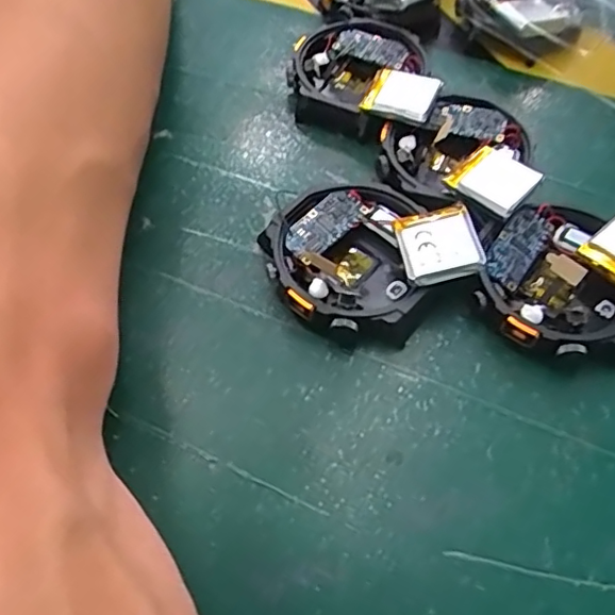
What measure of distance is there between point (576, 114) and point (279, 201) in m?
0.112

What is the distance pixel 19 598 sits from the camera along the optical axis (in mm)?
102

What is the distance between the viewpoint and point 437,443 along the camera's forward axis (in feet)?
0.526

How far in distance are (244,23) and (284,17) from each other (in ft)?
0.060

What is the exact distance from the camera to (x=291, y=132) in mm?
222

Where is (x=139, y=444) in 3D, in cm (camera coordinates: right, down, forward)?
(-4.3, 3.5, 16.1)

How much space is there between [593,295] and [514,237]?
0.027 m

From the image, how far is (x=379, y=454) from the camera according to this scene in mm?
158

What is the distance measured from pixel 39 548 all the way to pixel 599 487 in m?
0.127

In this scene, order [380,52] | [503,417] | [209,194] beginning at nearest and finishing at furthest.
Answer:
[503,417] → [209,194] → [380,52]

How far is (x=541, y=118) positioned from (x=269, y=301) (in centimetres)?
12.4

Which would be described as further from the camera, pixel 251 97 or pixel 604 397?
pixel 251 97

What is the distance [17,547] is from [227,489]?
5.7cm

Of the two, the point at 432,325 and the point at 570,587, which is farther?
the point at 432,325

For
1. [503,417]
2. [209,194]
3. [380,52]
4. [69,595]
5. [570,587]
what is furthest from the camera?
[380,52]

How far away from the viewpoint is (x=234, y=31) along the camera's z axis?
0.259m

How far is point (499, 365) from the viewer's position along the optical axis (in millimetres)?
172

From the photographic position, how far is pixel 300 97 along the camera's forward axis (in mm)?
223

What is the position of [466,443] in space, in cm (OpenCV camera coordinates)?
(4.1, 3.5, 16.1)

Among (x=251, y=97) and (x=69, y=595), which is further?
(x=251, y=97)

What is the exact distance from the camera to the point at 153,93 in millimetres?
203

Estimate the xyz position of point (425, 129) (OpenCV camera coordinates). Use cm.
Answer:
(3.9, -5.9, 20.8)

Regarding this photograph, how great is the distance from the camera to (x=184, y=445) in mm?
162
